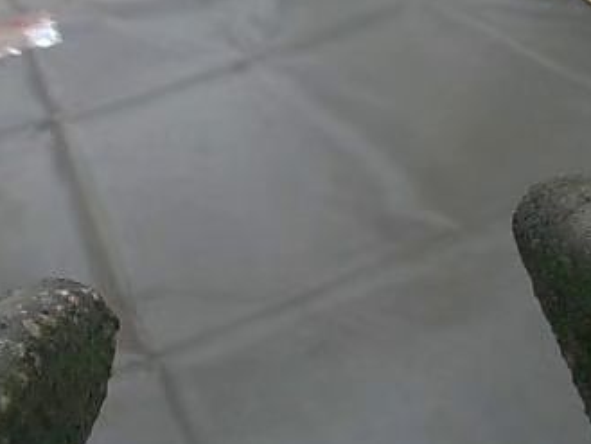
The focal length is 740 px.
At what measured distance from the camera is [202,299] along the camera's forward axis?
32.2 cm

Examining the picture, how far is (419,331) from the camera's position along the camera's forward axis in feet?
0.96

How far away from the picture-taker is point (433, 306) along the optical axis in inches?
11.83

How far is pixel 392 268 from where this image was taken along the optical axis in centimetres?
31.9

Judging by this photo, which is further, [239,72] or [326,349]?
[239,72]

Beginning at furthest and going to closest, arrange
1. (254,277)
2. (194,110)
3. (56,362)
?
1. (194,110)
2. (254,277)
3. (56,362)

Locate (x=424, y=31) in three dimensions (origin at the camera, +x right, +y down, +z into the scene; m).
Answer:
(0.083, -0.122, 0.473)

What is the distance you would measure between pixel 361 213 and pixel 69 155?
18.1 centimetres

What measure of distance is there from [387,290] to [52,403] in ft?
0.79

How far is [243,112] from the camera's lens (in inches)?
16.95

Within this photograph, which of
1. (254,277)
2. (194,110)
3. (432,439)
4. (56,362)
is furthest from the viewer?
(194,110)

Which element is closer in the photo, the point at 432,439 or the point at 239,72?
the point at 432,439

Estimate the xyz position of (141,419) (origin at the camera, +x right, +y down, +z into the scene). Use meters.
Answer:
(-0.059, 0.076, 0.280)

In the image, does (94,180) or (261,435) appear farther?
(94,180)

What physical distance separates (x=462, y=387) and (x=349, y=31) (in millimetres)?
286

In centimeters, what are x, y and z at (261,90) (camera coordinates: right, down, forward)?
(-2.0, -7.9, 44.7)

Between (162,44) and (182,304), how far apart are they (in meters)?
0.25

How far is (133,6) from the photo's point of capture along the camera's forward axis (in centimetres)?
56.2

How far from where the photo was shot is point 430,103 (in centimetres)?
41.1

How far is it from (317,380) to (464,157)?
0.15 metres

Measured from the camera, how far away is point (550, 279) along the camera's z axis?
93 mm

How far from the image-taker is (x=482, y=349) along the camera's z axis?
281 millimetres

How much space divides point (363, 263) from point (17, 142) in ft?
0.79
